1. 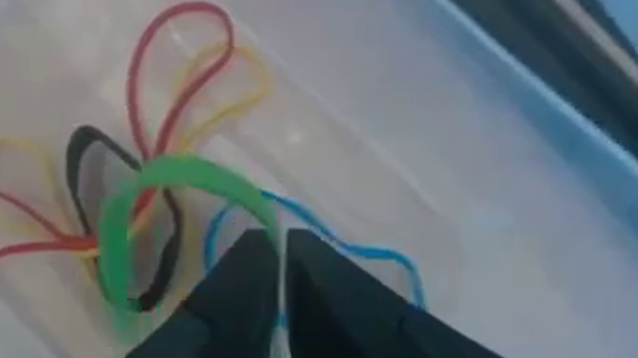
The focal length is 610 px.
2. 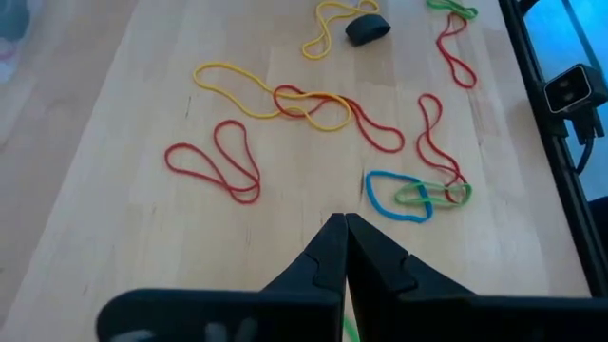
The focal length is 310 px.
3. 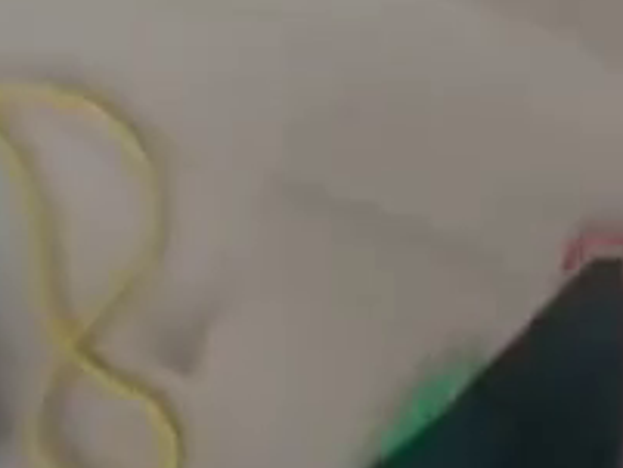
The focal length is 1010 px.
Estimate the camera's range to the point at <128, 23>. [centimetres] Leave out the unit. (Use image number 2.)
29.7
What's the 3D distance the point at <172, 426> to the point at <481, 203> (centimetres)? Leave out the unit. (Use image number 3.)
7.9
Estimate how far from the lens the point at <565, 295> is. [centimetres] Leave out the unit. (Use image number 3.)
9.0
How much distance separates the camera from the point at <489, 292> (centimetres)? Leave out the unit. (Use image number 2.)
26.5
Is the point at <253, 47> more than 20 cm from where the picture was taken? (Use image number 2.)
Yes.
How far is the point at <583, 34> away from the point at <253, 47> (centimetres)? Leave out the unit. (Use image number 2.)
276.4
